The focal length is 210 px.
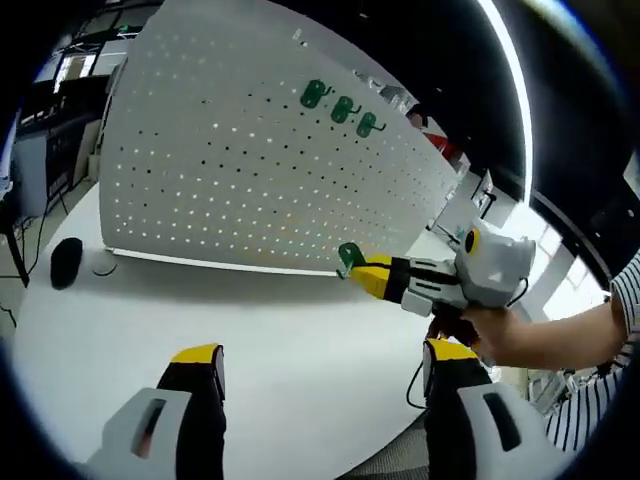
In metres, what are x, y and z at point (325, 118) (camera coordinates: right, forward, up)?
(0.005, 0.262, 0.182)

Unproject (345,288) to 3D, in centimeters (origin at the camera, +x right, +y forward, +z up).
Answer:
(5.5, 47.9, -9.6)

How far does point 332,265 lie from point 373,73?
3.323m

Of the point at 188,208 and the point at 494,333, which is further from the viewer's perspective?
the point at 188,208

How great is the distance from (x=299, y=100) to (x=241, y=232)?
220mm

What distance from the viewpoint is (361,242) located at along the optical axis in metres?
0.468

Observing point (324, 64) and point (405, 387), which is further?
point (405, 387)

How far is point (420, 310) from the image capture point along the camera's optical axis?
0.181m

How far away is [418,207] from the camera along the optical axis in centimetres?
47.8

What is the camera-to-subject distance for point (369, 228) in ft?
1.472

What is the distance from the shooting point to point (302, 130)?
0.263 metres

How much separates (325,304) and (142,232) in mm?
357

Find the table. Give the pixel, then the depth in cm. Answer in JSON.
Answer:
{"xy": [250, 330], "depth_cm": 28.1}

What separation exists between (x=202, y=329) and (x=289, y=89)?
13.35 inches

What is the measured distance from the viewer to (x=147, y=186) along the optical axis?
8.27 inches

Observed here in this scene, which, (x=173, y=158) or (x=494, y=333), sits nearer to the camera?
(x=494, y=333)

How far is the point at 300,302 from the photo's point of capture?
379 millimetres

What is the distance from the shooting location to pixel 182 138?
0.199m
